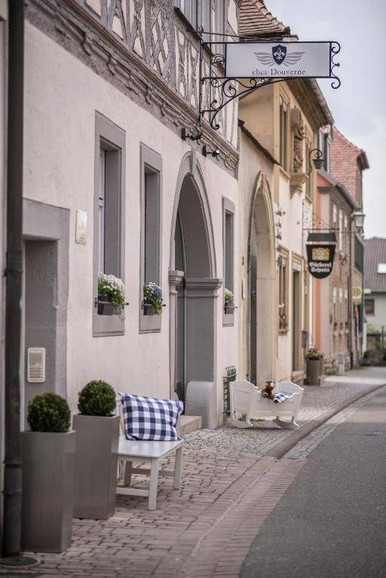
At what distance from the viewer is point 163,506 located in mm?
8750

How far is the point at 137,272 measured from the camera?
1120cm

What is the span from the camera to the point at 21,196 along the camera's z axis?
22.4 ft

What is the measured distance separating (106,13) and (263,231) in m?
12.0

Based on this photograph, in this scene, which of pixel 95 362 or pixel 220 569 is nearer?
pixel 220 569

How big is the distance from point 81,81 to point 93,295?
199 cm

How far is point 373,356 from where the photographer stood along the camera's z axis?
49625mm

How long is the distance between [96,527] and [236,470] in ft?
11.2

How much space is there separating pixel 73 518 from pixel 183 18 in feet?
24.2

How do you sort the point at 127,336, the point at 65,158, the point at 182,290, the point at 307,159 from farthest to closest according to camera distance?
1. the point at 307,159
2. the point at 182,290
3. the point at 127,336
4. the point at 65,158

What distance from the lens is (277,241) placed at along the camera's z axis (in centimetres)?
2280

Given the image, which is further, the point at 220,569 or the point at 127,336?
the point at 127,336

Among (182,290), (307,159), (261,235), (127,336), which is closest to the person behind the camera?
(127,336)

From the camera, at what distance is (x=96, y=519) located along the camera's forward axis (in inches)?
315

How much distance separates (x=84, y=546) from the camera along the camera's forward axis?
23.2 feet

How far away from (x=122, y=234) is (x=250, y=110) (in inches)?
490

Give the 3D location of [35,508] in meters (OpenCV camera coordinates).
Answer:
(-1.06, 1.48, 6.76)

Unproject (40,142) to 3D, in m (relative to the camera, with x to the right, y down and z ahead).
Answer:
(-1.22, -1.17, 8.02)

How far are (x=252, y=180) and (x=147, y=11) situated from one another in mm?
8009

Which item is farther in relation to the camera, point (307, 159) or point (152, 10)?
point (307, 159)

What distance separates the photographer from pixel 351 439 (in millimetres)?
14523

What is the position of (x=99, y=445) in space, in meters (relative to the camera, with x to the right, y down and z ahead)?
(-0.73, 1.22, 7.82)

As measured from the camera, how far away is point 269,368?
71.6ft
